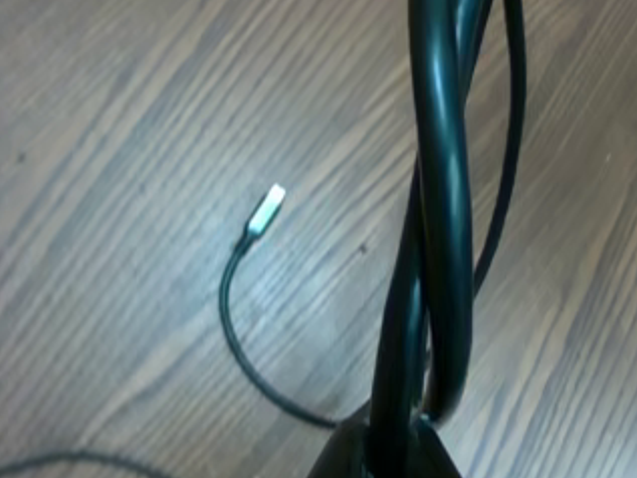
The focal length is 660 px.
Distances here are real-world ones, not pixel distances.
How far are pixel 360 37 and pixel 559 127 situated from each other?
5.48 inches

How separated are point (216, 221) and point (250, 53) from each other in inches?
4.17

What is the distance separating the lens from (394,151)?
0.391 metres

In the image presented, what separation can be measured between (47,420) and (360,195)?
20.1 cm

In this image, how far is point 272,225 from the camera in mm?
376

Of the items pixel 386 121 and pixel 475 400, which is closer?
pixel 475 400

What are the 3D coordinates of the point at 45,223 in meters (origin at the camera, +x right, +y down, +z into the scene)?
(-0.144, -0.008, 0.367)

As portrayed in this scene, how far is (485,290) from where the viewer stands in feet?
1.237

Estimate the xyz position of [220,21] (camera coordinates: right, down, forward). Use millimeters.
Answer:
(-58, -132, 400)

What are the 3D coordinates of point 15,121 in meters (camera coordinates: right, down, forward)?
(-0.165, -0.065, 0.377)

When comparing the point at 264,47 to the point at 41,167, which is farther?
the point at 264,47

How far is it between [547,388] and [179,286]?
0.707 feet

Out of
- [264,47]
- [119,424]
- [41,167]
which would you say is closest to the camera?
[119,424]

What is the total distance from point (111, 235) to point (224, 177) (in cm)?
6.8

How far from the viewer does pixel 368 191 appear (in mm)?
384

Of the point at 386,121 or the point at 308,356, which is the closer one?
the point at 308,356

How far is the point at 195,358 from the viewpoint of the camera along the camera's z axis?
14.06 inches

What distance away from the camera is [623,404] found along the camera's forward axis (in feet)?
1.209

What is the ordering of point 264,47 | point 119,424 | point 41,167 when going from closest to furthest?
point 119,424 → point 41,167 → point 264,47

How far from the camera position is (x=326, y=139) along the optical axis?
39.0 centimetres

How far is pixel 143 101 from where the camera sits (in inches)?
15.17

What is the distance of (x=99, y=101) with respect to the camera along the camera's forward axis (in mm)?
383

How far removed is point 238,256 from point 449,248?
29.6cm
